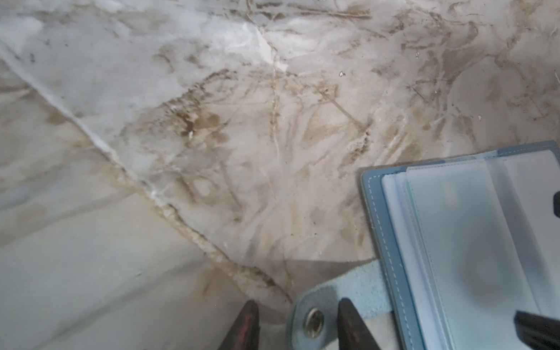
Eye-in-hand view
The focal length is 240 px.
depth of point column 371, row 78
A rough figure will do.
The depth is 6 inches.
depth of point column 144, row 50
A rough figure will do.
The depth is 5 inches.
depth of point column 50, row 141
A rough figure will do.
The depth is 4 inches.
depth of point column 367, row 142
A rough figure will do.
The depth is 5 inches.
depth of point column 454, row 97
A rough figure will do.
The depth is 6 inches.
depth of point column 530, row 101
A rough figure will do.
The depth is 7 inches.
